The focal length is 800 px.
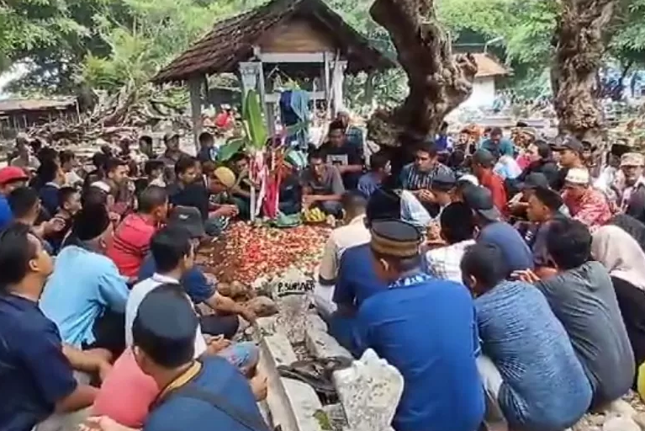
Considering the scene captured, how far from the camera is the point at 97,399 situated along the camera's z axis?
10.7 ft

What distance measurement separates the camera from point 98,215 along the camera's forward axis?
505cm

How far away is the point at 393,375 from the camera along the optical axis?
129 inches

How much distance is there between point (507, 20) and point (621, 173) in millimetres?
6017

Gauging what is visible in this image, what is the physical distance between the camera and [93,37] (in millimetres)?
18361

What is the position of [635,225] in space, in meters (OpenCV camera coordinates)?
(2.42, 0.08, 6.25)

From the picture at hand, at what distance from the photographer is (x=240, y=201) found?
29.8 ft

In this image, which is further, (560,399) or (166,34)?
(166,34)

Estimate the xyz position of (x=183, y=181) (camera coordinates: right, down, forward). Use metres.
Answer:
(-1.42, -0.35, 8.22)

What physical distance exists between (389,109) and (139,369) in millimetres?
8328

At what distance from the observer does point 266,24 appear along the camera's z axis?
10.3 meters

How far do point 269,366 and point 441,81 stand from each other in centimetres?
574

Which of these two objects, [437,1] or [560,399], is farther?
[437,1]

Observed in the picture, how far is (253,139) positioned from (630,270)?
180 inches

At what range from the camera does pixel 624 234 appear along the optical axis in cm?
510

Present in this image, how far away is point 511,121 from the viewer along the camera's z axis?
20383 mm

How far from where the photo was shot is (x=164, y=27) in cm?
1543

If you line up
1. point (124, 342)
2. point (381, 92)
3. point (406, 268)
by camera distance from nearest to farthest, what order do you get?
point (406, 268) < point (124, 342) < point (381, 92)

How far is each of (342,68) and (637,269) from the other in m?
7.11

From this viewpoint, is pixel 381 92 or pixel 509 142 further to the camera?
pixel 381 92

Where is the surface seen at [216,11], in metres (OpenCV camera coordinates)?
(-1.31, -2.52, 9.93)

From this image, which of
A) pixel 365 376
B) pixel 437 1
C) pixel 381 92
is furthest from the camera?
pixel 381 92

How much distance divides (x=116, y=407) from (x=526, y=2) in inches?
180
